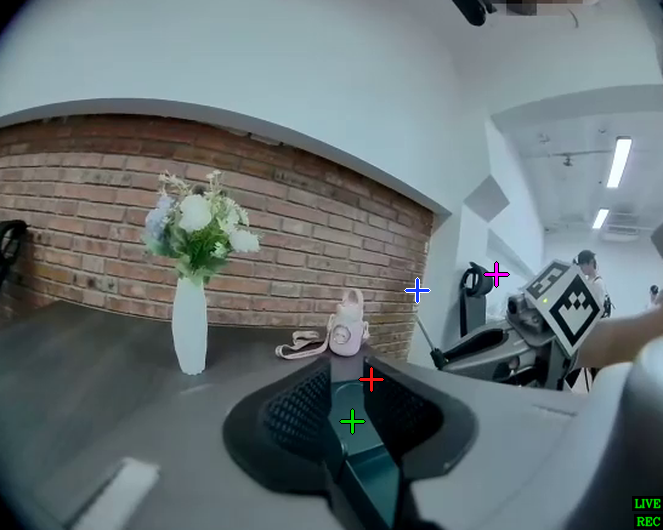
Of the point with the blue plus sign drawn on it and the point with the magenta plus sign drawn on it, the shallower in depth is the point with the blue plus sign drawn on it.
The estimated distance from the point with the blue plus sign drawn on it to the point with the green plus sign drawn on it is ninety-one centimetres.
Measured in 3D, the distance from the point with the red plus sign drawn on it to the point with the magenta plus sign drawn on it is two hundred twenty-seven centimetres.
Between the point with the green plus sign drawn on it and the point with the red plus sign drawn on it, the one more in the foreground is the point with the red plus sign drawn on it.
